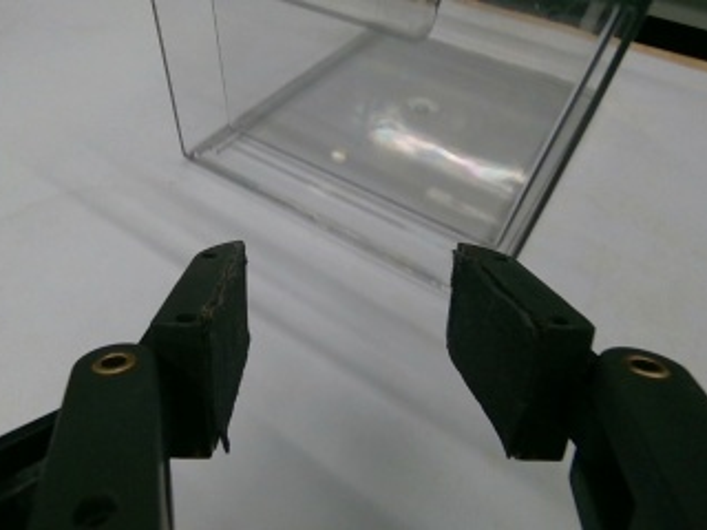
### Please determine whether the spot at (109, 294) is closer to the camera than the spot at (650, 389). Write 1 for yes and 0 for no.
0

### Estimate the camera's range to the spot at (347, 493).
Close to 14.2 cm.

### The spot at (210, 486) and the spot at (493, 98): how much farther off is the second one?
About 15.8 cm further away.

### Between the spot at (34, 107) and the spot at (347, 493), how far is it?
About 25.8 cm apart.

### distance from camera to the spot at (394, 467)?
I'd say 14.8 cm.

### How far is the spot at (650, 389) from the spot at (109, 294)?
I'd say 17.2 cm.

